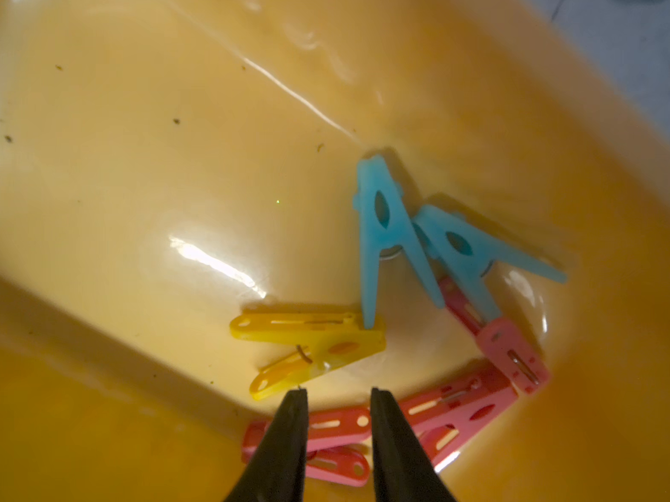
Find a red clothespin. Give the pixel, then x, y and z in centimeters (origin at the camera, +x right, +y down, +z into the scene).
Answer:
[340, 427], at (0.2, 7.0, 12.3)

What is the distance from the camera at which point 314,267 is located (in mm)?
109

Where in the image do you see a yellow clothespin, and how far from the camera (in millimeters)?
(313,344), 106 millimeters

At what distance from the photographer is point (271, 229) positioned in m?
0.105

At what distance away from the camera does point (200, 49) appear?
90 millimetres

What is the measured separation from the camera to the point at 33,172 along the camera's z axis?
0.098 meters

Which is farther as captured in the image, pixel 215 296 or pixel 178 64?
pixel 215 296

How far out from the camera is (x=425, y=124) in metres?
0.098

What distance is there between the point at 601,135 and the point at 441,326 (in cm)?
8.7

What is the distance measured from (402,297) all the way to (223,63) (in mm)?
99

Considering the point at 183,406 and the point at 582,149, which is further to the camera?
the point at 183,406

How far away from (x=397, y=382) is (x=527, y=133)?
104 millimetres

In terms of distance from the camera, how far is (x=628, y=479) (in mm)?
88

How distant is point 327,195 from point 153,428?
0.116 metres

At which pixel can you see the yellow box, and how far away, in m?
(109, 173), 0.099 m

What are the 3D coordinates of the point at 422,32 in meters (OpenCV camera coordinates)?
(0.028, -0.066, 0.091)

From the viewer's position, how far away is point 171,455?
4.73 inches

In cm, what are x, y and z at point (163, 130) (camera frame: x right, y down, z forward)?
(-5.7, -3.8, 9.6)

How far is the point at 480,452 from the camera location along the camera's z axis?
0.422 feet
